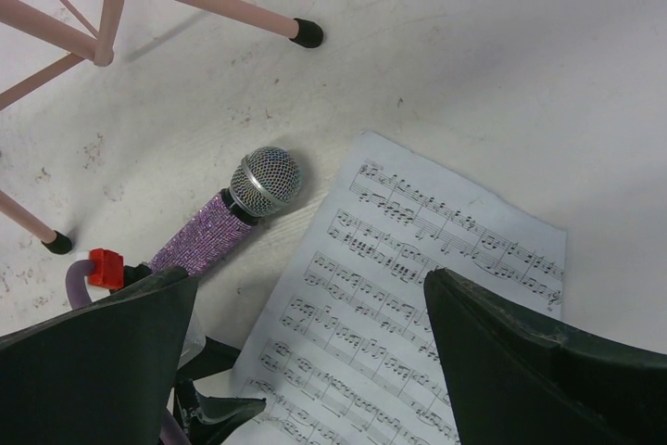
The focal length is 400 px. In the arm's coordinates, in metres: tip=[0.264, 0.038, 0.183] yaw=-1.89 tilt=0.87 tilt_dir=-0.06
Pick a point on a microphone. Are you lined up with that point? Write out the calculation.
Microphone: pixel (262, 190)
Spot straight below the gripper: (376, 235)
Offset right in the image ≈ -0.078 m
Offset up in the image ≈ 0.034 m
Image right, in the arm's axes = (cos(yaw), sin(yaw)) = (cos(-1.89), sin(-1.89)) = (-0.314, -0.949)
Image up, in the arm's axes = (-sin(yaw), cos(yaw)) = (0.949, -0.314)
Move = offset right · image right + offset up · image up = -0.078 · (-0.314, -0.949) + 0.034 · (0.949, -0.314) = (0.057, 0.063) m
Goal = tip + move = (0.264, 0.038) + (0.057, 0.063) = (0.321, 0.101) m
Length of the move = √(0.057² + 0.063²) = 0.085 m
Lined up (within 0.02 m)? 0.085 ≥ 0.02, so no
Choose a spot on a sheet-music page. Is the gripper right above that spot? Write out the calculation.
Sheet-music page: pixel (339, 359)
Spot straight below the gripper: (376, 235)
Offset right in the image ≈ -0.029 m
Offset up in the image ≈ -0.104 m
Image right, in the arm's axes = (cos(yaw), sin(yaw)) = (cos(-1.89), sin(-1.89)) = (-0.314, -0.949)
Image up, in the arm's axes = (-sin(yaw), cos(yaw)) = (0.949, -0.314)
Move = offset right · image right + offset up · image up = -0.029 · (-0.314, -0.949) + (-0.104) · (0.949, -0.314) = (-0.090, 0.060) m
Goal = tip + move = (0.264, 0.038) + (-0.090, 0.060) = (0.174, 0.098) m
Length of the move = √((-0.090)² + 0.060²) = 0.108 m
Lined up (within 0.02 m)? 0.108 ≥ 0.02, so no
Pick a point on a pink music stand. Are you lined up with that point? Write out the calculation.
Pink music stand: pixel (88, 50)
Spot straight below the gripper: (376, 235)
Offset right in the image ≈ -0.235 m
Offset up in the image ≈ 0.152 m
Image right, in the arm's axes = (cos(yaw), sin(yaw)) = (cos(-1.89), sin(-1.89)) = (-0.314, -0.949)
Image up, in the arm's axes = (-sin(yaw), cos(yaw)) = (0.949, -0.314)
Move = offset right · image right + offset up · image up = -0.235 · (-0.314, -0.949) + 0.152 · (0.949, -0.314) = (0.218, 0.175) m
Goal = tip + move = (0.264, 0.038) + (0.218, 0.175) = (0.482, 0.213) m
Length of the move = √(0.218² + 0.175²) = 0.280 m
Lined up (within 0.02 m)? 0.280 ≥ 0.02, so no
